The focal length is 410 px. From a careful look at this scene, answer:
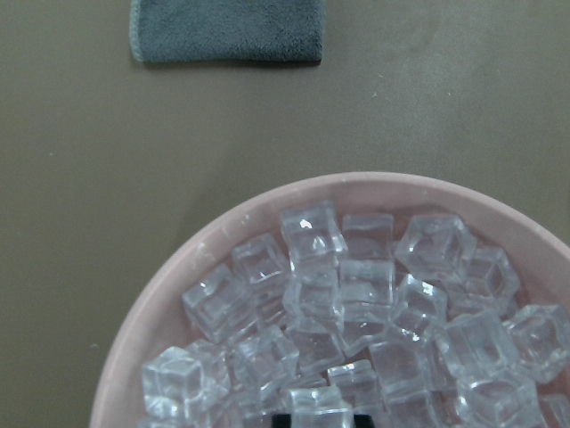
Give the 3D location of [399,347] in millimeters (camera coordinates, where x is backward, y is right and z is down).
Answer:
(-177, 49, 58)

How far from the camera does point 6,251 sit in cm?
25.7

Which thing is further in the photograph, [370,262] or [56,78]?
[56,78]

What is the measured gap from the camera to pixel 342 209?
0.586 feet

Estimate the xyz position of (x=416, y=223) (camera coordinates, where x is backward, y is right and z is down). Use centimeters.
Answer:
(-17.8, 5.6, 0.5)

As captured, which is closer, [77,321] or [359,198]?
[359,198]

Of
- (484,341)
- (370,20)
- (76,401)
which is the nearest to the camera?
(484,341)

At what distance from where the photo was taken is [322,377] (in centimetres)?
17.6

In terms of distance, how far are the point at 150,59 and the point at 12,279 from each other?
163 mm

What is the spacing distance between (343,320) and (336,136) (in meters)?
0.126

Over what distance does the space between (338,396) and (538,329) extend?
0.285 feet

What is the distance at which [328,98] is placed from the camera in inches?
10.41

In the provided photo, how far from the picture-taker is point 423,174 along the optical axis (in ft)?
0.834

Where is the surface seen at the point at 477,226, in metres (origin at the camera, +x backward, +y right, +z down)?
(-0.171, 0.080, 0.006)

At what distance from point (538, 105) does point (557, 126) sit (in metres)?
0.017

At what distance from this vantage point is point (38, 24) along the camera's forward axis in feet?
0.919

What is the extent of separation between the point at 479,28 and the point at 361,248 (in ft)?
0.609

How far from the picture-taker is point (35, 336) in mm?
248

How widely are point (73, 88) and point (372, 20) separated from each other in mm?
203

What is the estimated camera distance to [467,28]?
26.8cm

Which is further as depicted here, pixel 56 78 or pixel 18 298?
pixel 56 78

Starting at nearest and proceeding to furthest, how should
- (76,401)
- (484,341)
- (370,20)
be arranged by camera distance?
(484,341), (76,401), (370,20)

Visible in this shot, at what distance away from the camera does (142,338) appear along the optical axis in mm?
162
